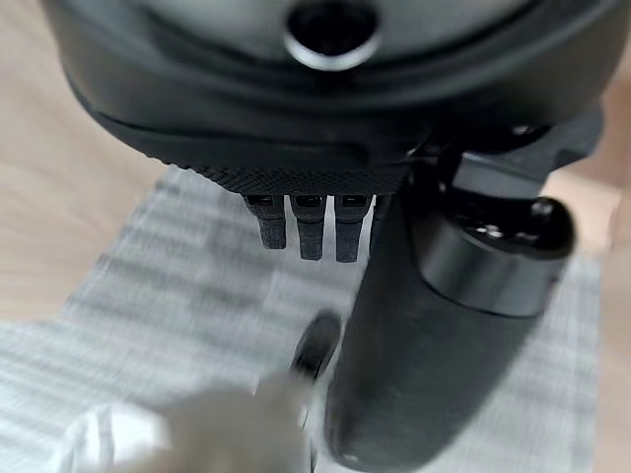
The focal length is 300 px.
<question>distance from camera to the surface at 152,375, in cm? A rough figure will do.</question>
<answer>In this image, the depth of the surface at 152,375 is roughly 57cm.</answer>
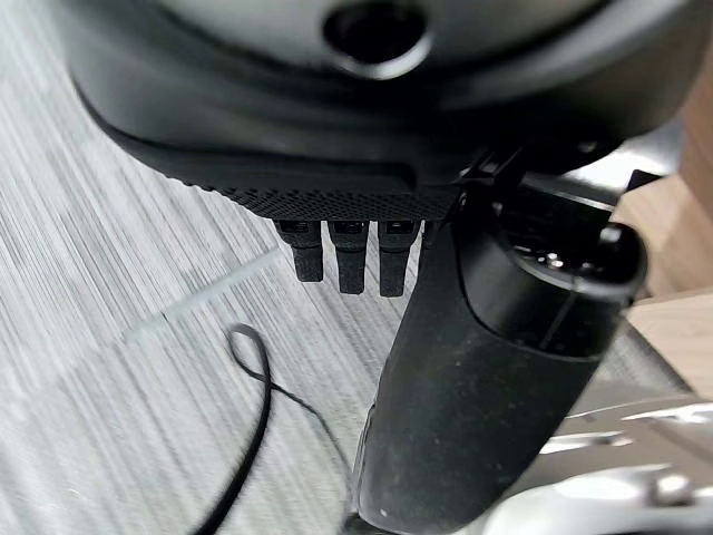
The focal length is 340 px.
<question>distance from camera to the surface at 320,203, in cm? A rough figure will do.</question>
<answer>In this image, the depth of the surface at 320,203 is roughly 8cm.</answer>
